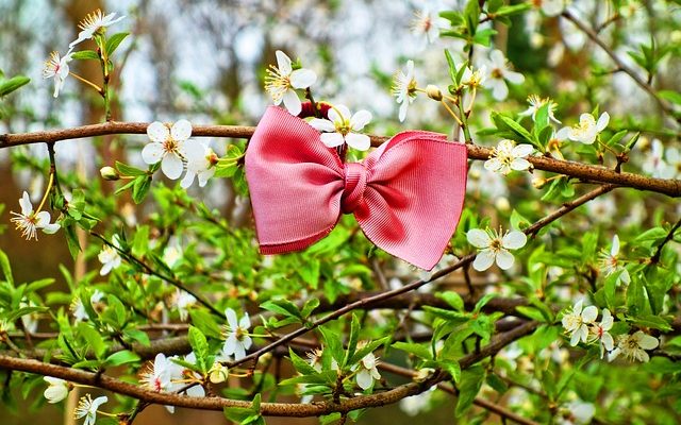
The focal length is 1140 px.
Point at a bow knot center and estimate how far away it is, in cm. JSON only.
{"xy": [353, 186], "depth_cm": 46.0}
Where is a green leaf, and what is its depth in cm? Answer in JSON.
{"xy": [352, 340], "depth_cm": 46.3}
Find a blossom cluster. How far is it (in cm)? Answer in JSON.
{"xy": [602, 336], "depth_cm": 47.7}
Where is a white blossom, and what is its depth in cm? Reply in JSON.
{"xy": [287, 83], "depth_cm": 46.6}
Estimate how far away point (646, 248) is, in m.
0.520
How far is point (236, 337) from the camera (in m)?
0.498
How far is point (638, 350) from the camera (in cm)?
49.1
